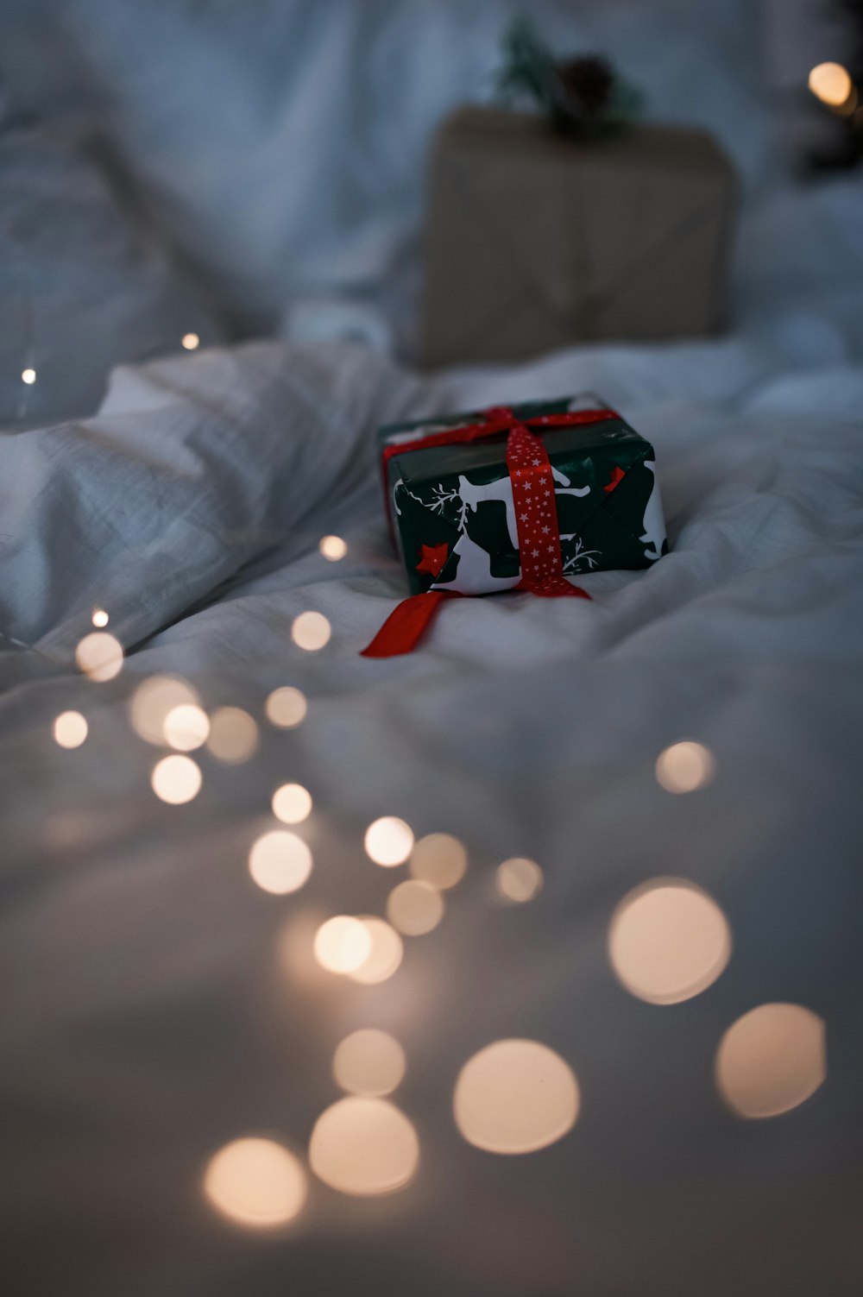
> How much is the width of the kraft paper wrapped present at (570, 237)?
a: 220 mm
b: 121 mm
a: 220 mm
